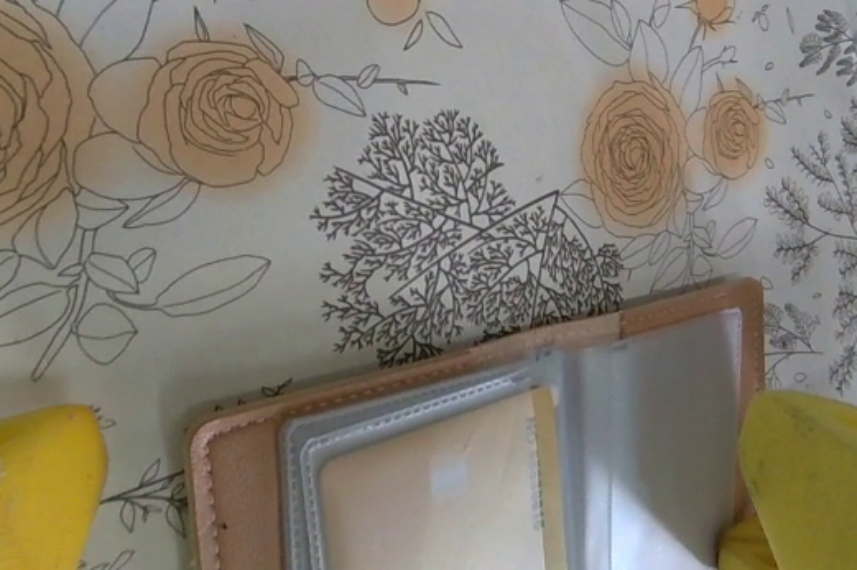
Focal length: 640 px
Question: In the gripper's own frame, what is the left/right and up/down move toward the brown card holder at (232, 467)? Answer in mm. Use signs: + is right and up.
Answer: [-33, -22]

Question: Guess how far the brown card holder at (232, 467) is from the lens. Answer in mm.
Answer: 114

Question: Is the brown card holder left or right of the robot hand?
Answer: left

